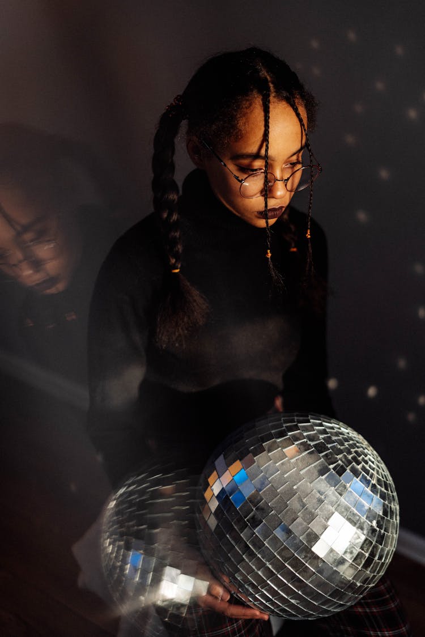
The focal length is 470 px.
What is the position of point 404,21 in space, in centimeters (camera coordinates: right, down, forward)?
(30, -47, 74)

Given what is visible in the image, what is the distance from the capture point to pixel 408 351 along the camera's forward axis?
3.65 feet

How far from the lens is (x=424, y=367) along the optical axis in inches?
44.1

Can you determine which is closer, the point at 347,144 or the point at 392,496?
the point at 392,496

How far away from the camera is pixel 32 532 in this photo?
1.23 meters

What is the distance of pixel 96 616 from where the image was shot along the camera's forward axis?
1065mm

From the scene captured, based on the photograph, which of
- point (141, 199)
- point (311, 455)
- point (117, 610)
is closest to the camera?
point (311, 455)

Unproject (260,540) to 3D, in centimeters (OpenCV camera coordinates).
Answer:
(6, 29, 62)

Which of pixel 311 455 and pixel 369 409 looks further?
pixel 369 409

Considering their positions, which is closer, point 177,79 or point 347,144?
point 177,79

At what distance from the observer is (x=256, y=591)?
65 centimetres

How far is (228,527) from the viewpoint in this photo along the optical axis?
64 cm

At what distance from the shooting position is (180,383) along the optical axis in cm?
89

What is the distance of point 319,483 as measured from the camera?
62 cm

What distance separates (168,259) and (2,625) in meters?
0.94

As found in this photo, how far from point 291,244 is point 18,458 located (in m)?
0.83

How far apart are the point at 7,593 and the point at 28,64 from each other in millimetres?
1161

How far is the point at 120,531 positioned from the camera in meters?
0.75

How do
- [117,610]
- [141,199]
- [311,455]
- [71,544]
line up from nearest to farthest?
1. [311,455]
2. [141,199]
3. [117,610]
4. [71,544]

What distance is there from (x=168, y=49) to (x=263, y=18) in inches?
6.1

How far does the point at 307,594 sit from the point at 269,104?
651 mm

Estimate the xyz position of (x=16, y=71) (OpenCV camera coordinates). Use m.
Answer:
(-0.26, -0.33, 0.64)

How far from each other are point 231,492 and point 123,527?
216mm
